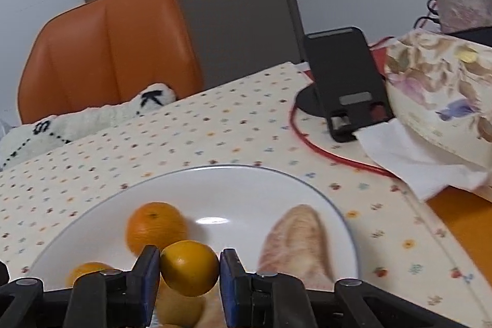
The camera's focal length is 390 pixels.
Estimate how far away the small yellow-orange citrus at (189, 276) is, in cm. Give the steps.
Physical size ~ 2.1 cm
Edges: (189, 240), (189, 297)
Size in pixels = 297 - 240 = 57 px
Depth = focal length * physical size / size in pixels = 390 * 2.1 / 57 = 14.4 cm
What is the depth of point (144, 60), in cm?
74.5
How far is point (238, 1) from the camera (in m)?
1.58
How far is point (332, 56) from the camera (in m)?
0.34
